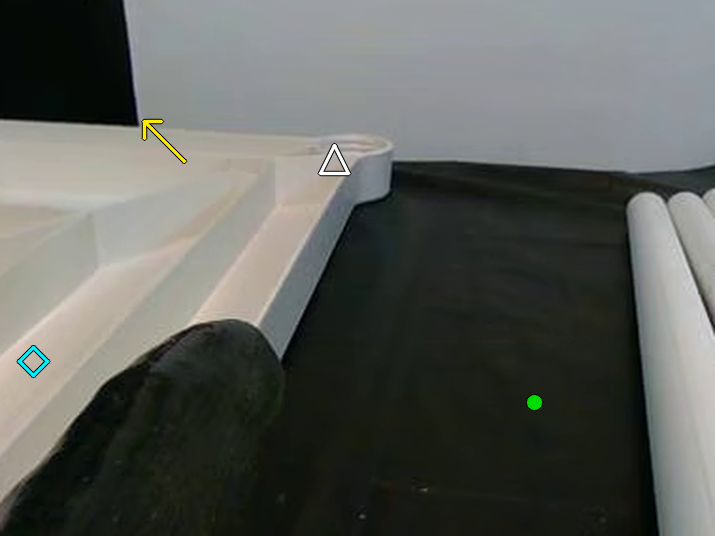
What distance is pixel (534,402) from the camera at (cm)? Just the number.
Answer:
33.2
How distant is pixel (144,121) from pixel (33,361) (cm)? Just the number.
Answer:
44.7
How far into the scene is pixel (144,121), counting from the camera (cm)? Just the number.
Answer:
72.4
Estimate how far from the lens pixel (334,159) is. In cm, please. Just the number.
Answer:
51.7
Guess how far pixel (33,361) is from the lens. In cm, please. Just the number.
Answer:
31.7
